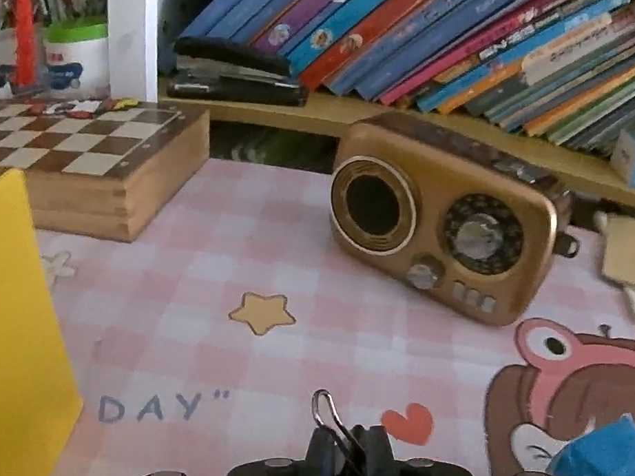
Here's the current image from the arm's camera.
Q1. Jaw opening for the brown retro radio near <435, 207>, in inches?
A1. 3.5 in

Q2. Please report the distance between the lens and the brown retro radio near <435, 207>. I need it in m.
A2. 0.272 m

